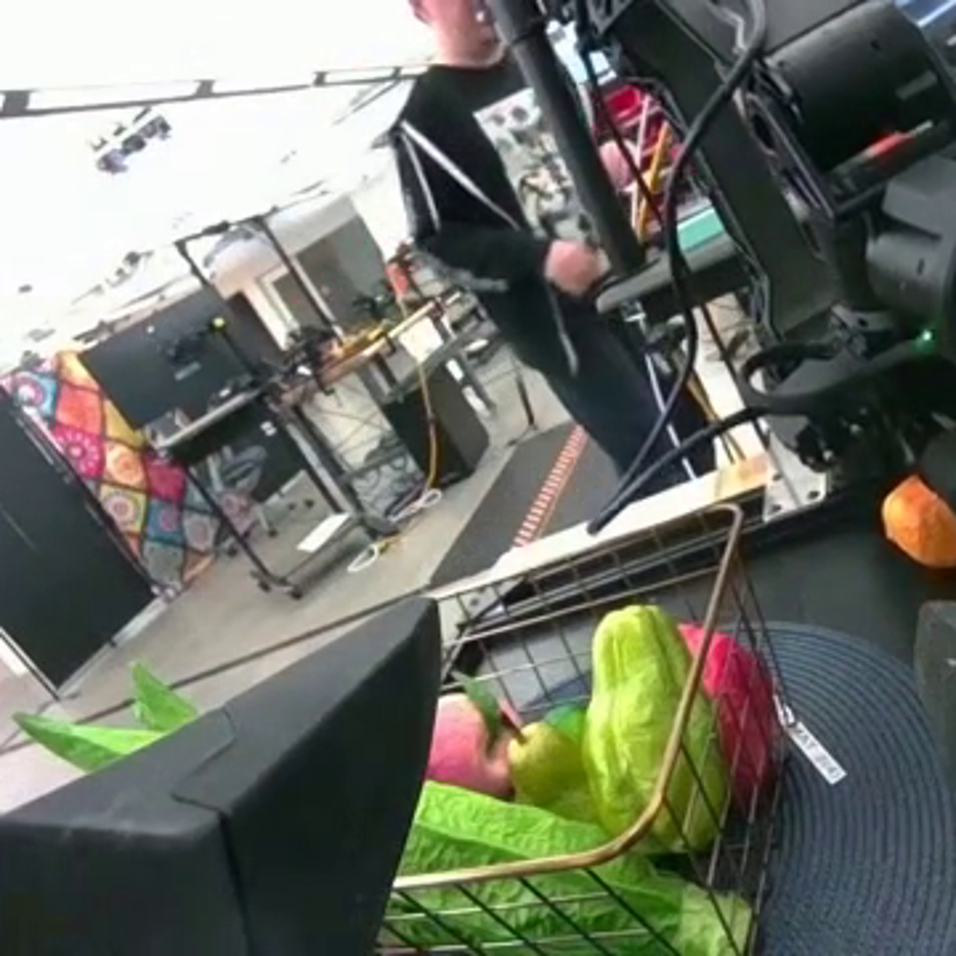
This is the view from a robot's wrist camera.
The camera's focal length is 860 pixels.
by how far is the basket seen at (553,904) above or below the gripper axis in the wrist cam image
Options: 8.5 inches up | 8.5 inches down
8.5 inches down
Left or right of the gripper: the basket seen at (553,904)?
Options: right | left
left
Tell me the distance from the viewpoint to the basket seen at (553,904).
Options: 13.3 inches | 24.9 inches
13.3 inches
